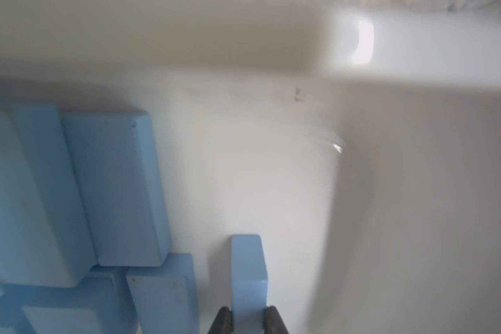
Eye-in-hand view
required lateral move for the long blue brick near <111, 140> ... left
left-right and up-down from the gripper's centerline to the small blue block near <249, 268> ... 0.0 cm to the left / 2.3 cm up
TCP vertical move in camera frame for the long blue brick near <111, 140> ... up
fingertips to the long blue brick near <111, 140> along approach axis ... 1.1 cm
